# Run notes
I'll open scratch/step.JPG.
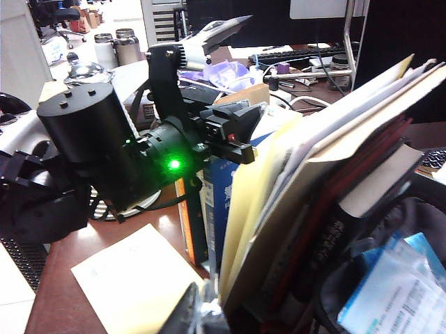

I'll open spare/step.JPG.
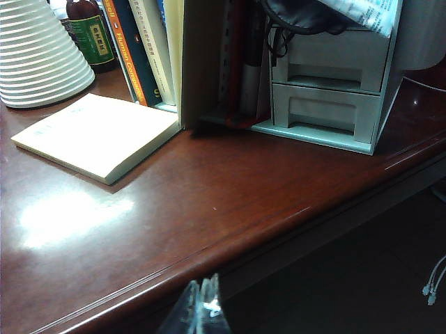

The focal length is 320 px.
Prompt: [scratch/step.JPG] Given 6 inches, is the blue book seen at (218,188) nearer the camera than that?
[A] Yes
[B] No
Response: B

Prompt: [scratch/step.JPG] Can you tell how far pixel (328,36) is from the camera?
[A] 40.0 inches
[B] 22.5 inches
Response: A

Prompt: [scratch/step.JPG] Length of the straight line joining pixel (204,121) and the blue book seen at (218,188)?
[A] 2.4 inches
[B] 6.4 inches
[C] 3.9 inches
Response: C

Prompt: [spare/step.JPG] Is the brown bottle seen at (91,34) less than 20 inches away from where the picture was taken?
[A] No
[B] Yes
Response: A

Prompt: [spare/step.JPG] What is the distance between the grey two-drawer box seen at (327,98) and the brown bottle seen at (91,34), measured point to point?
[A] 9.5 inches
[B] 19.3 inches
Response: B

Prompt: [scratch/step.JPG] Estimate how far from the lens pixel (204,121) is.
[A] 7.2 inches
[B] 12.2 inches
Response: B

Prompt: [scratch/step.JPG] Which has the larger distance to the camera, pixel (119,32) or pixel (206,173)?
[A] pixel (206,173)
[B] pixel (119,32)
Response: B

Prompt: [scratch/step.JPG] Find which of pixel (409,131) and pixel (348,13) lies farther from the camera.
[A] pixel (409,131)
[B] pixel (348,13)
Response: B

